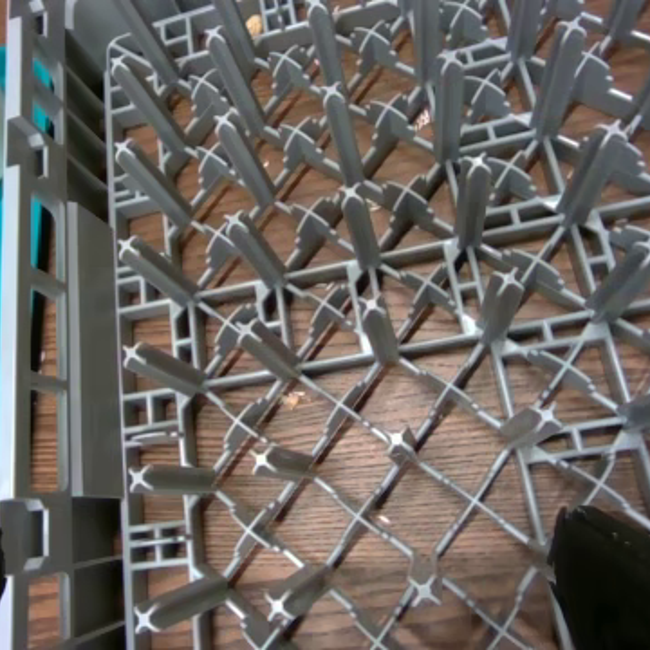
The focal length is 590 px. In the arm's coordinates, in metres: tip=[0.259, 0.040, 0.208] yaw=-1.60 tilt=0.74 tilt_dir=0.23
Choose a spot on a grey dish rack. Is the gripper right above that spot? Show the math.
Grey dish rack: pixel (513, 183)
Where the gripper would land: (374, 507)
Offset right in the picture ~ 0.078 m
Offset up in the picture ~ 0.162 m
Picture right, in the arm's axes = (cos(yaw), sin(yaw)) = (cos(-1.60), sin(-1.60)) = (-0.029, -1.000)
Picture up, in the arm's axes = (-sin(yaw), cos(yaw)) = (1.000, -0.029)
Move = offset right * picture right + offset up * picture up = 0.078 * (-0.029, -1.000) + 0.162 * (1.000, -0.029) = (0.160, -0.083) m
Goal = tip + move = (0.259, 0.040) + (0.160, -0.083) = (0.419, -0.043) m
Distance to move = sqrt(0.160**2 + (-0.083)**2) = 0.180 m
Lined up (within 0.02 m)? 0.180 >= 0.02, so no
